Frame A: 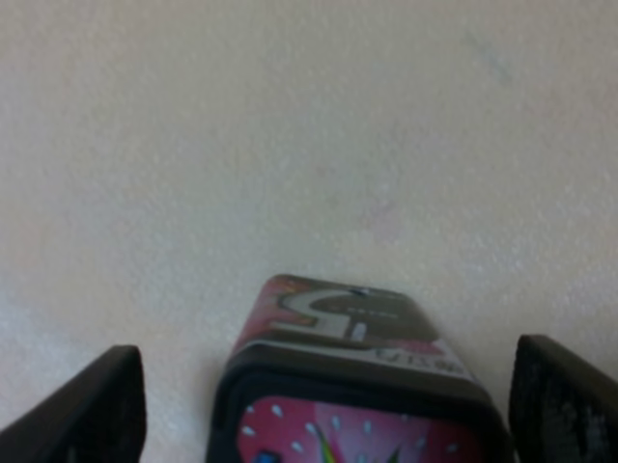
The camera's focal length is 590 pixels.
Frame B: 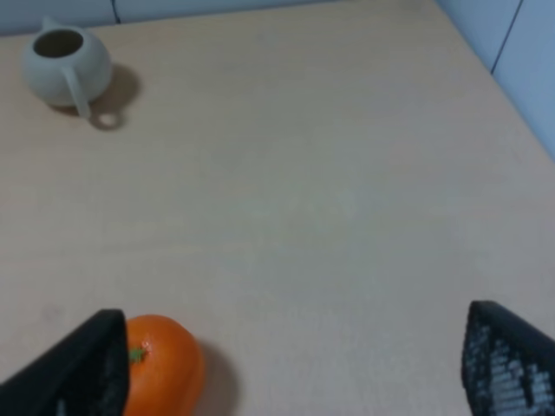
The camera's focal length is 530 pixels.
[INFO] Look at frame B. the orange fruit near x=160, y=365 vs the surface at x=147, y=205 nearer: the orange fruit near x=160, y=365
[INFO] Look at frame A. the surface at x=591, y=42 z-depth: 14.5 centimetres
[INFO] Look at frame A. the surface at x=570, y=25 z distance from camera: 14.5 centimetres
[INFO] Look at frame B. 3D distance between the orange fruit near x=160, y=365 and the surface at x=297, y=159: 24.7 centimetres
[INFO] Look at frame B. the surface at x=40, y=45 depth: 52.6 centimetres
